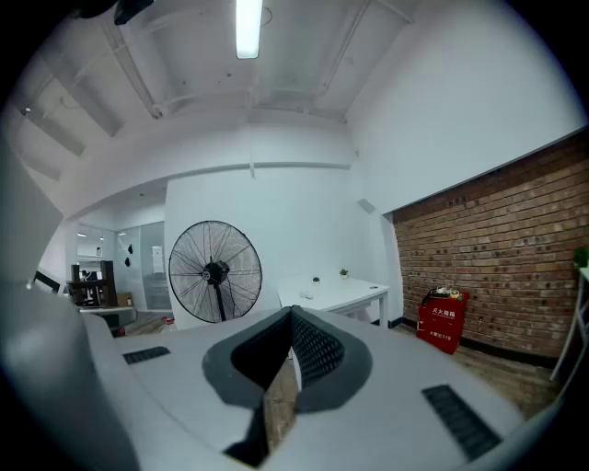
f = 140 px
Estimate how far the surface at column 373, row 120 lies from the fan @ column 215, row 269 in the physical scene.
=> 7.3 feet or so.
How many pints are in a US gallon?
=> There are 8 US pints in a US gallon.
Report the depth value at the surface at column 373, row 120.
=> The camera is 4.0 feet from the surface at column 373, row 120.
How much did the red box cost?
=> The photo doesn't show what the red box cost, so I can't tell.
Distance of the surface at column 279, row 159 relative to the surface at column 342, row 218?
=> ~3.2 feet
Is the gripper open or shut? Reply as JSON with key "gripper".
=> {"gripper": "open"}
Does the fan @ column 215, row 269 sit beyond the 6.6 feet mark from the camera?
=> No
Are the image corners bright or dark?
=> The corners are dark, with black vignetting around the wide-angle view.
